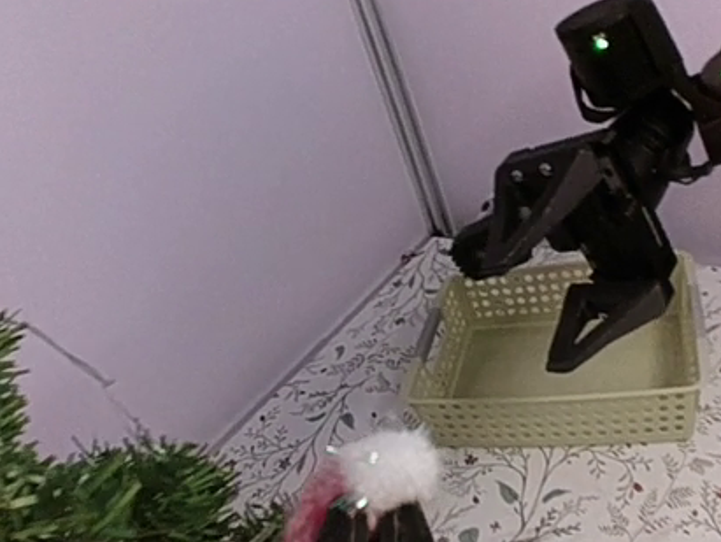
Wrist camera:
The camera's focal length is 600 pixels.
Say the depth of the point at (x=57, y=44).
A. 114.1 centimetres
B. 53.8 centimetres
B.

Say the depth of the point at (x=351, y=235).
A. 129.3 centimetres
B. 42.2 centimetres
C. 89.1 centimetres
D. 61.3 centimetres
C.

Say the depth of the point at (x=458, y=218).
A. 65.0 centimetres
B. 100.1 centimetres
B.

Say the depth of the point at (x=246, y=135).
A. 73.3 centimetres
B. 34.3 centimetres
A.

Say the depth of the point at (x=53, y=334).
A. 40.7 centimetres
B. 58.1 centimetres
B.

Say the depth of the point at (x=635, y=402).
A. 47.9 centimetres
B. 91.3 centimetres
A.

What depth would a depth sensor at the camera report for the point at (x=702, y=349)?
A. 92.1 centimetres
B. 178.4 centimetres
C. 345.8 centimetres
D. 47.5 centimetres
D.

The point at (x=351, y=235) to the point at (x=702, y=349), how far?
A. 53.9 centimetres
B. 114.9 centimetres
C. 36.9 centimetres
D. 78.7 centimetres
A.

